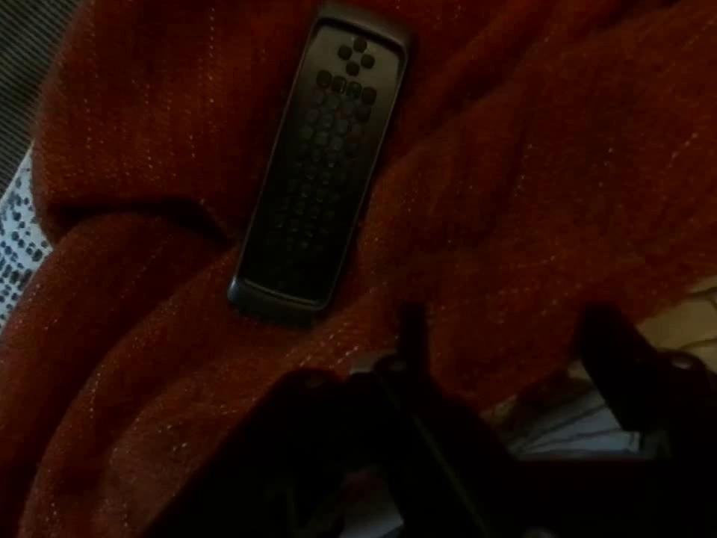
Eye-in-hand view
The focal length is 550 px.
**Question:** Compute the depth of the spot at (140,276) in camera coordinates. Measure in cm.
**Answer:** Its depth is about 29.2 cm.

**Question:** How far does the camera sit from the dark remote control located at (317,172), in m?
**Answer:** About 0.272 m from the camera.

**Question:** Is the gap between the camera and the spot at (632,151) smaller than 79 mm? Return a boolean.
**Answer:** false

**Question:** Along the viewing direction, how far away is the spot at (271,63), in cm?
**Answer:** The spot at (271,63) sits about 26.9 cm away.

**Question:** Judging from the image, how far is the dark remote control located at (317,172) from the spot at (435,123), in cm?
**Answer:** ~6.3 cm

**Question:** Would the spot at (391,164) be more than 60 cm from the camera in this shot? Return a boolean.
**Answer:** false

